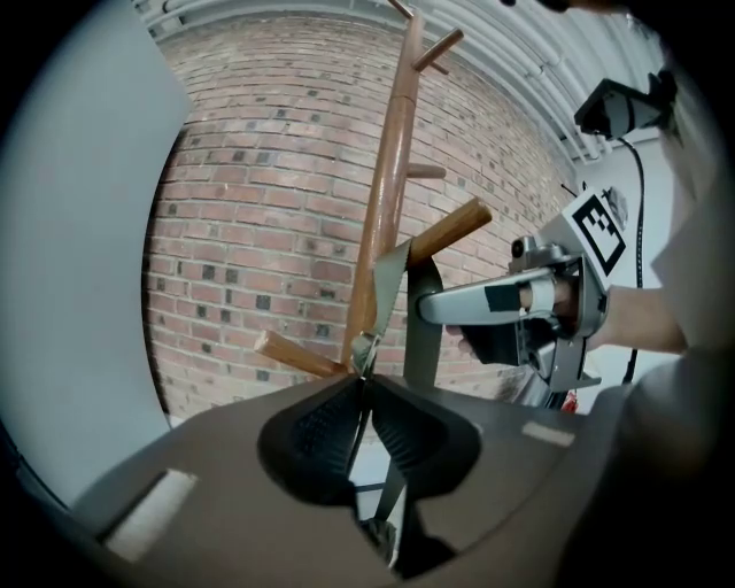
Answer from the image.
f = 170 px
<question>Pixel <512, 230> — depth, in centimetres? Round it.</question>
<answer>About 62 centimetres</answer>
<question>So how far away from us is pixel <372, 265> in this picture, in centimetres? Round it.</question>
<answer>About 14 centimetres</answer>
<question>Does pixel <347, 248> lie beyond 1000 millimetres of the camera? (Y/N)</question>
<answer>N</answer>
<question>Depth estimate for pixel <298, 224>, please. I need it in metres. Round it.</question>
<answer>About 0.43 metres</answer>
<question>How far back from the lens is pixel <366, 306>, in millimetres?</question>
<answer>About 140 millimetres</answer>
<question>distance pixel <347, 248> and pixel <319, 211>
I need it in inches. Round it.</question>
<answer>About 5 inches</answer>
